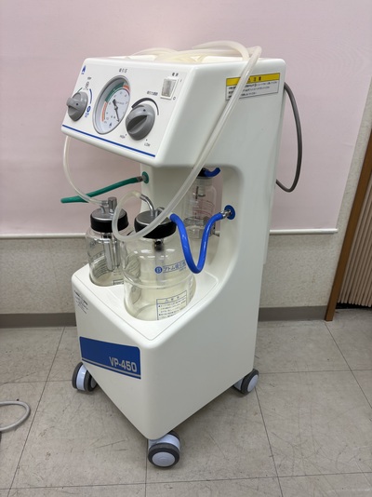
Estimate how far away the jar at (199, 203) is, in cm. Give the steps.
Endpoints: (218, 171), (186, 229)
True size ≈ 15.8 cm
Size in the image = √((218 - 186)² + (229 - 171)²) = 66 px
Focal length ≈ 370 px
Depth = focal length × true size / size in the image = 370 × 15.8 / 66 = 88.6 cm
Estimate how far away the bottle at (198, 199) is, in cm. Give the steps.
Endpoints: (219, 169), (187, 229)
True size ≈ 16.3 cm
Size in the image = √((219 - 187)² + (229 - 169)²) = 68 px
Depth = focal length × true size / size in the image = 370 × 16.3 / 68 = 88.7 cm
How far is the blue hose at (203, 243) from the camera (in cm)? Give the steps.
Endpoints: (220, 212), (194, 273)
True size ≈ 13.9 cm
Size in the image = √((220 - 194)² + (273 - 212)²) = 66 px
Depth = focal length × true size / size in the image = 370 × 13.9 / 66 = 77.9 cm
